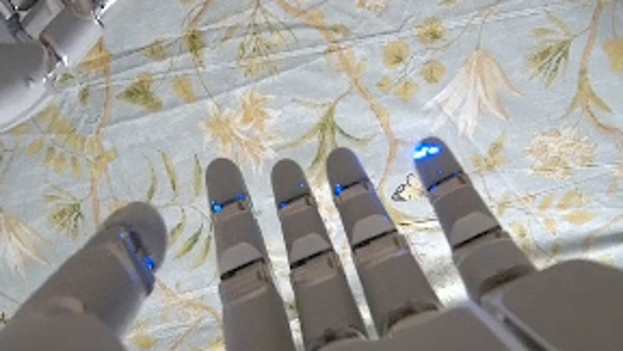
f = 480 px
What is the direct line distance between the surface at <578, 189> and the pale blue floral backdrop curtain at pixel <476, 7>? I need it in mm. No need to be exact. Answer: Around 280 millimeters, point to point.
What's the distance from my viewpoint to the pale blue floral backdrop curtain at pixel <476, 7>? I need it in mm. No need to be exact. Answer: The depth is 623 millimeters.
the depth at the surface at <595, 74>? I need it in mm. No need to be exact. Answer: Looks like 653 millimeters.
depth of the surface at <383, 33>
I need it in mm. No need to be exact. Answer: Approximately 627 millimeters.
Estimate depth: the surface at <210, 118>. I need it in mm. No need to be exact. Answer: Looks like 649 millimeters.
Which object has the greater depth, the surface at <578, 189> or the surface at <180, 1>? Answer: That would be the surface at <578, 189>.
